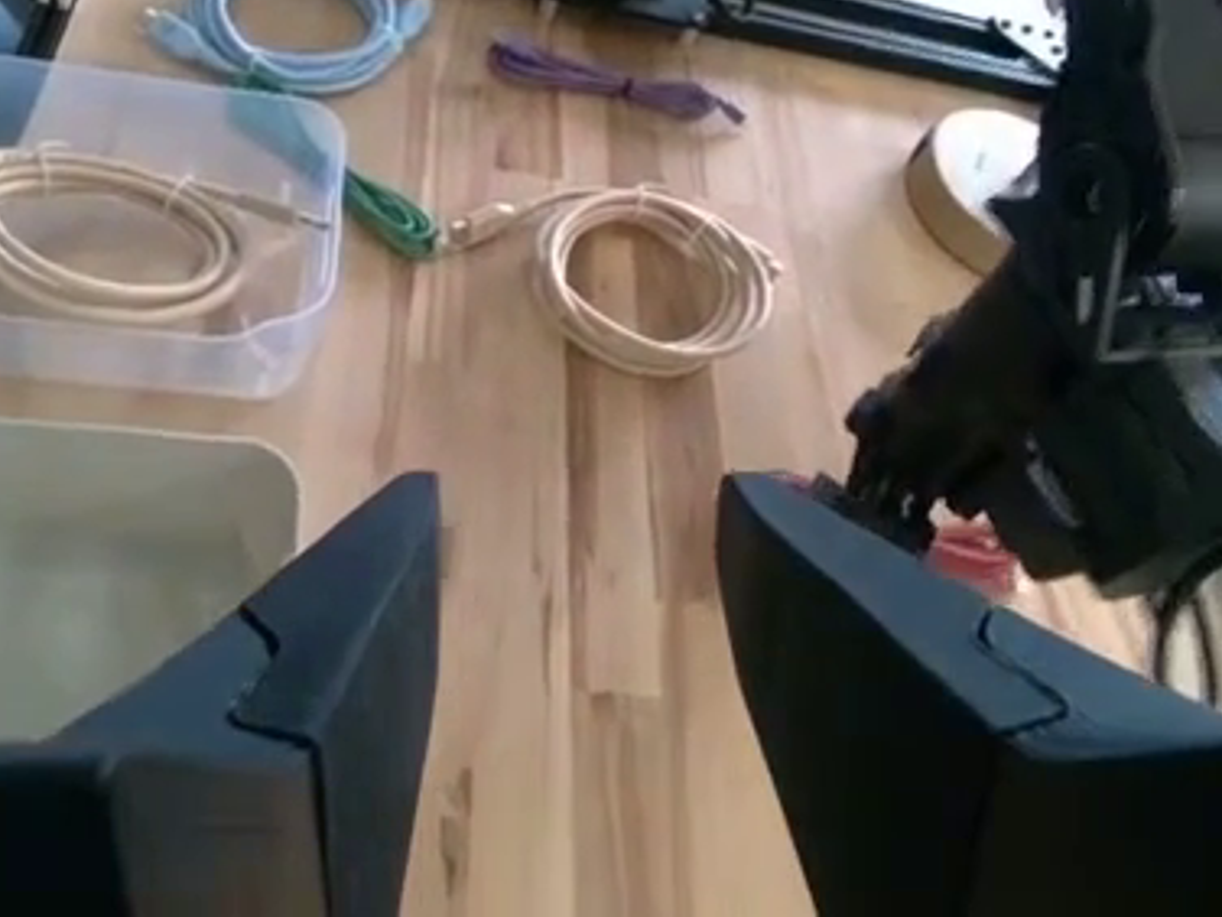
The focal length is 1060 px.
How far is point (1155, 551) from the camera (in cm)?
34.2
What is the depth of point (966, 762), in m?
0.061
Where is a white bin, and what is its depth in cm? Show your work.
Pixel: (255, 141)
Endpoints: (83, 383), (127, 77)
Size in the image = √((127 − 83)² + (383 − 77)²) = 309 px
Actual size ≈ 15.7 cm
Depth = focal length × actual size / size in the image = 1060 × 15.7 / 309 = 53.9 cm
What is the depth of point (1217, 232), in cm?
33.4
